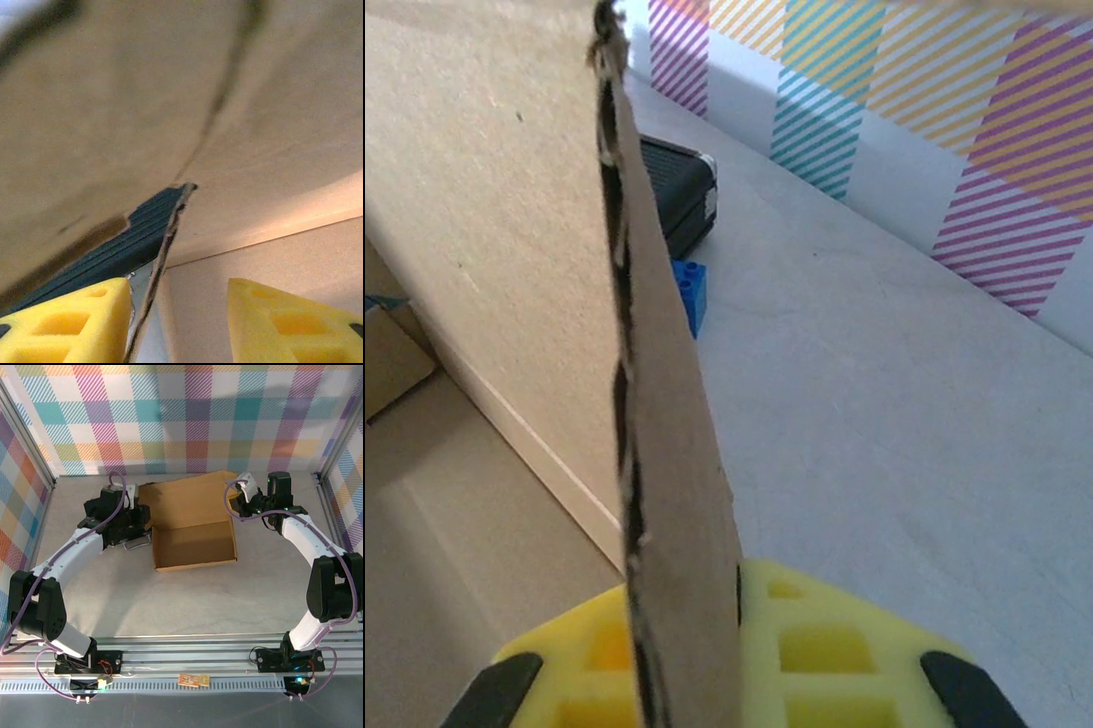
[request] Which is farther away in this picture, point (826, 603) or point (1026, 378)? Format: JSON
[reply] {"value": "point (1026, 378)"}
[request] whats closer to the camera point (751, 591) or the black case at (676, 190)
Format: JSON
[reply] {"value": "point (751, 591)"}
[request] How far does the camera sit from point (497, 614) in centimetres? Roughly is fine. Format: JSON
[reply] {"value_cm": 27}
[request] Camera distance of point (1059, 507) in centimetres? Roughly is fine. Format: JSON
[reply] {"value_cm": 32}
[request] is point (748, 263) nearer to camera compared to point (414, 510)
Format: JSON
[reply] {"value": false}
